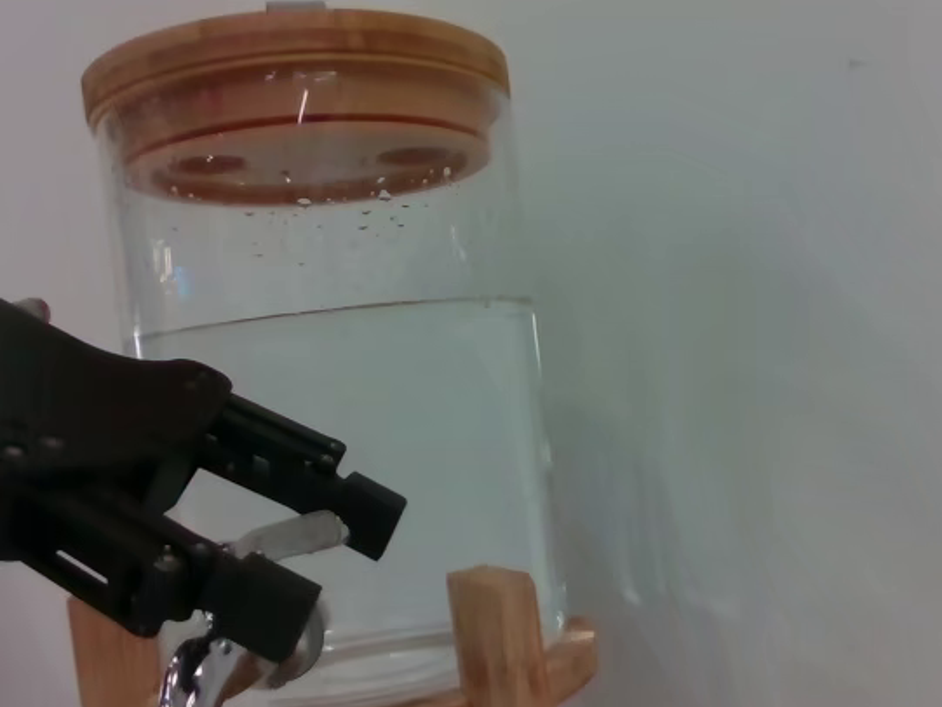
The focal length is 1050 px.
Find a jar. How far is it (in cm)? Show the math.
Pixel: (310, 168)
Edges: (283, 12), (398, 700)
Span in pixels = √((398 − 283)² + (700 − 12)²) = 698 px
Physical span ≈ 22.1 cm
Depth = focal length × physical span ÷ span in pixels = 1050 × 22.1 ÷ 698 = 33.2 cm
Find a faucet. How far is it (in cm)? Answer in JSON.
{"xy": [211, 669], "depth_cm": 30.3}
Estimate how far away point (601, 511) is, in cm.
50.4
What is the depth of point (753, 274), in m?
0.45
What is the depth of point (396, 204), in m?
0.36
